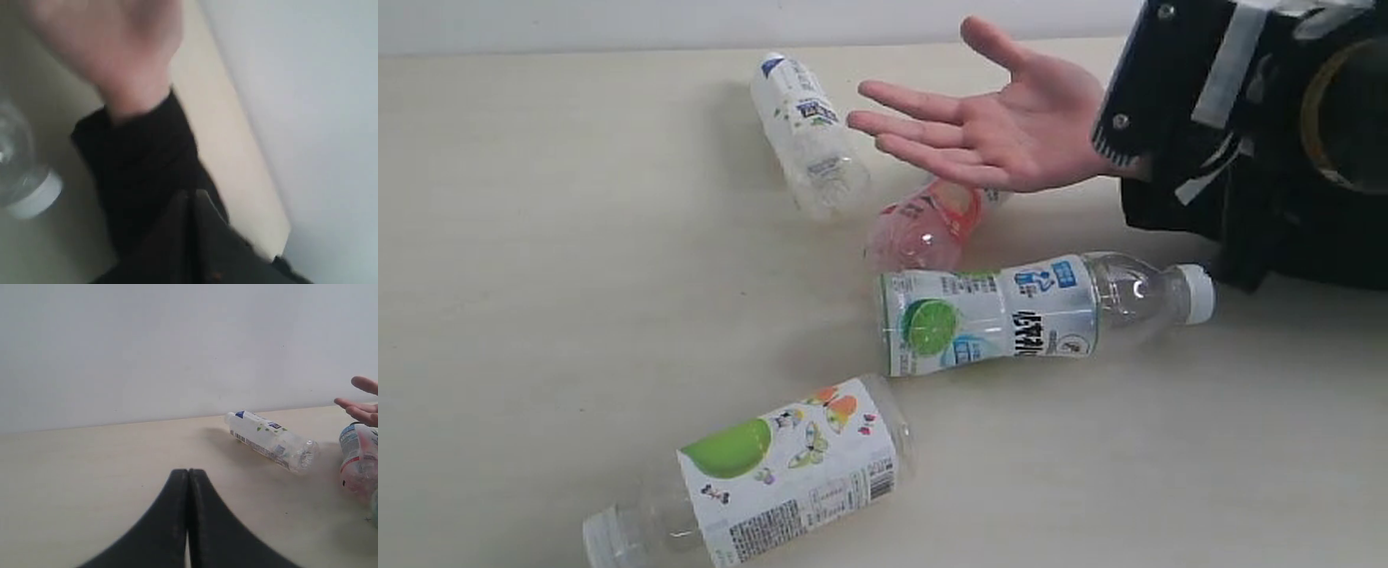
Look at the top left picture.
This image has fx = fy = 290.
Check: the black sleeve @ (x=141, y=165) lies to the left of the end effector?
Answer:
Yes
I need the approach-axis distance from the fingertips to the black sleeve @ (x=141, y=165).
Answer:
Roughly 9.0 centimeters
